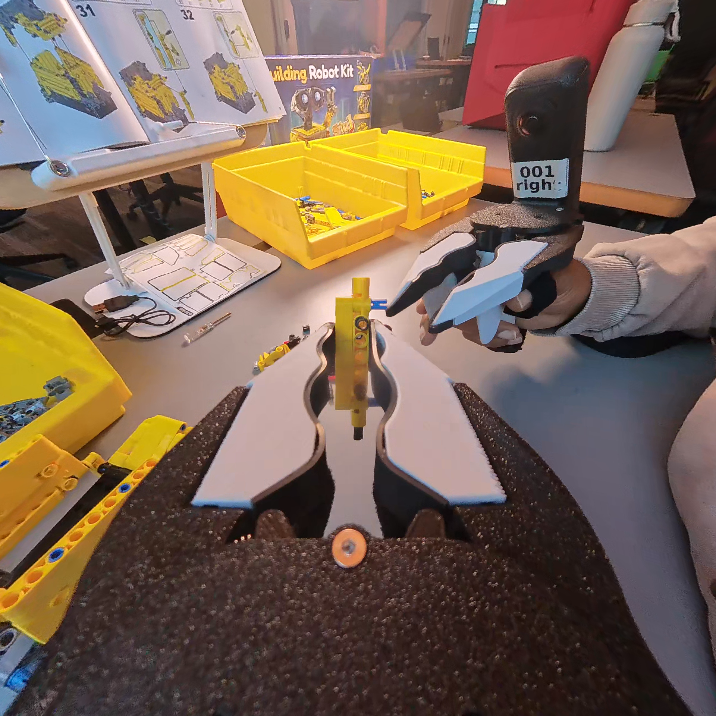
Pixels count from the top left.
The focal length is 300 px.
Which one is closer to the lens, the spot at (468, 135) or the spot at (465, 248), in this image?
the spot at (465, 248)
Depth estimate for the spot at (22, 235), please. Round it.
211 centimeters
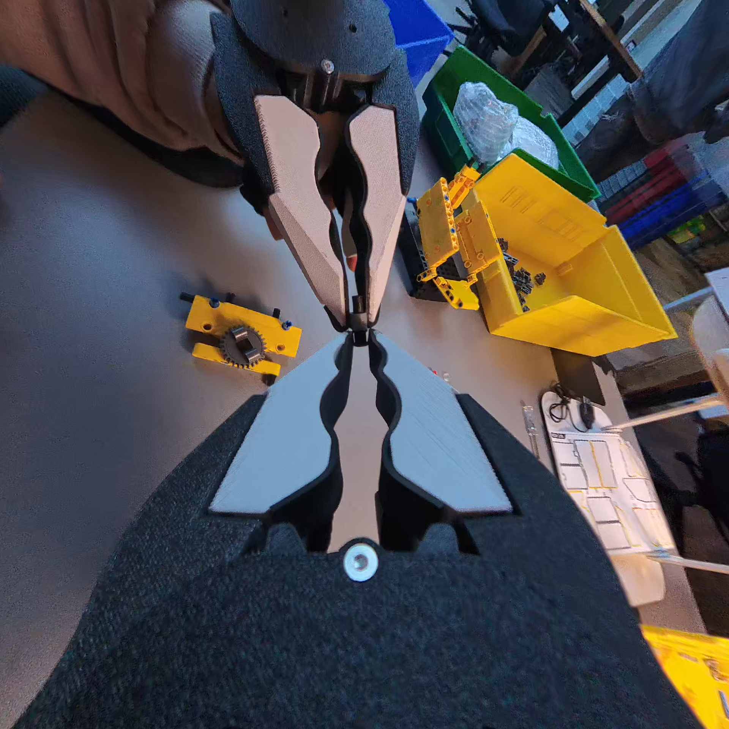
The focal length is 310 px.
Which one is closer to the lens, the spot at (503, 332) or the spot at (4, 616), in this image?
the spot at (4, 616)
Depth estimate for the spot at (235, 517), please. Round it.
6 centimeters
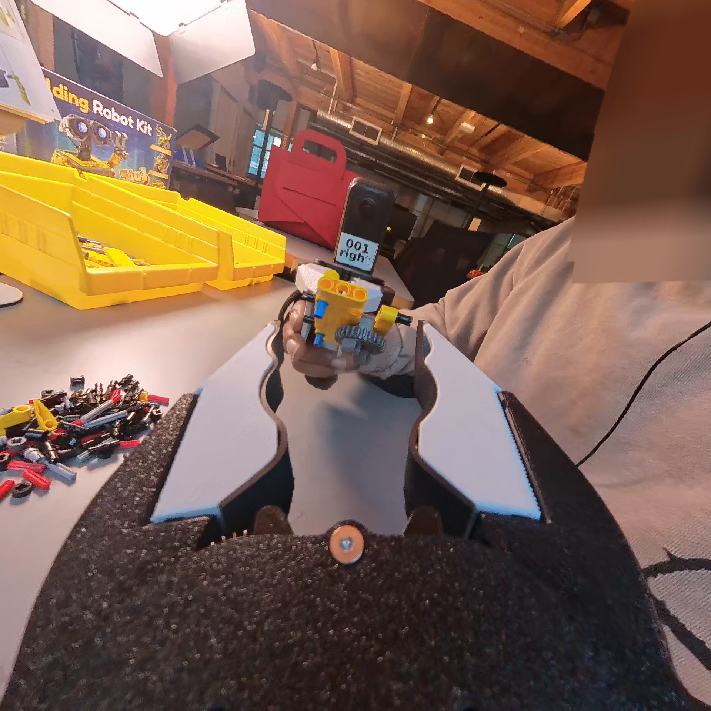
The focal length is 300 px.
Which one is closer to the lens, the spot at (523, 253) or the spot at (595, 316), in this image?
the spot at (595, 316)
Depth estimate for the spot at (342, 473), please. Round it.
26 centimeters
